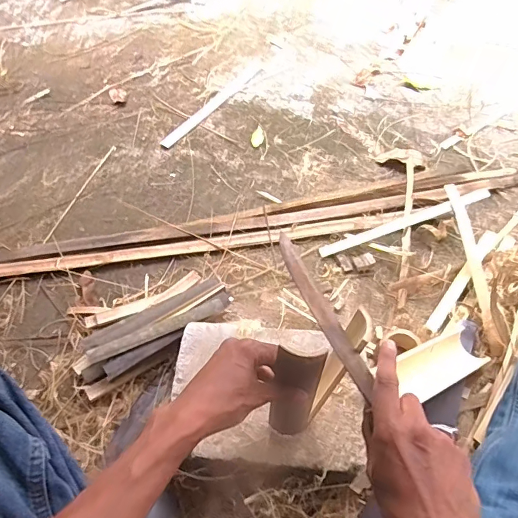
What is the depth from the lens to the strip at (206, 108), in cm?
114.3
